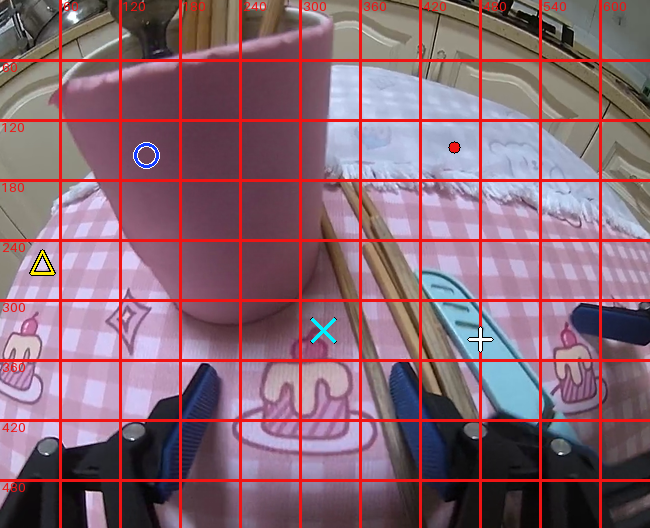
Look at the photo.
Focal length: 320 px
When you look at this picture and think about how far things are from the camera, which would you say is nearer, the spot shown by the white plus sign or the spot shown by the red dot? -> the spot shown by the white plus sign
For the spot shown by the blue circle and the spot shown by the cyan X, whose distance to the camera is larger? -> The spot shown by the cyan X, by depth.
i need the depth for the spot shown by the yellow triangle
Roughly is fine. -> 0.14 m.
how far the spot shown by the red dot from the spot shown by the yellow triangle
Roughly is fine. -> Somewhere around 0.30 m.
